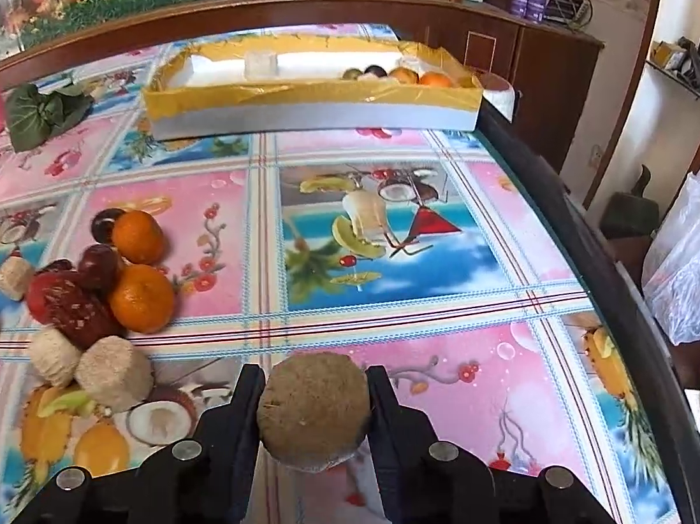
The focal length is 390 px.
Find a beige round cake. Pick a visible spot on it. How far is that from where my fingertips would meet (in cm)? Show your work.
Where the fingertips would meet: at (313, 381), depth ≈ 12.9 cm
Beige round cake: at (313, 410), depth ≈ 9.2 cm
Forward = object depth - fingertip depth = 9.2 - 12.9 = -3.7 cm
Right of the fingertips ≈ 0.0 cm
Down from the fingertips ≈ -0.3 cm
Total distance = sqrt(forward^2 + right^2 + down^2) = sqrt((-3.7)^2 + 0.0^2 + (-0.3)^2) = 3.7 cm
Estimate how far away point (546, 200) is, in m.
0.24
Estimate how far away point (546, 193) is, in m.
0.25
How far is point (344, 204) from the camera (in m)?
0.25
